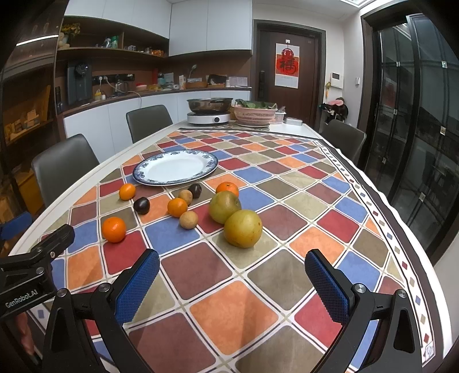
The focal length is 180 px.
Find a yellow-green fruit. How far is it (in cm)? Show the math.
Pixel: (243, 228)
Edge pixels: (239, 247), (247, 209)
Size in the image = sqrt((247 - 239)^2 + (247 - 209)^2) = 39 px
True size ≈ 4.7 cm
Depth = focal length * true size / size in the image = 180 * 4.7 / 39 = 21.7 cm
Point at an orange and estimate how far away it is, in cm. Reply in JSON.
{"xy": [114, 227], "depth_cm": 20.7}
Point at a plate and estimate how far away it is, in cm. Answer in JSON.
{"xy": [174, 167], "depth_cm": 42.9}
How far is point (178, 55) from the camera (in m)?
1.567
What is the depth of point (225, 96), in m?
1.819
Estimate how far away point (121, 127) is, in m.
1.071
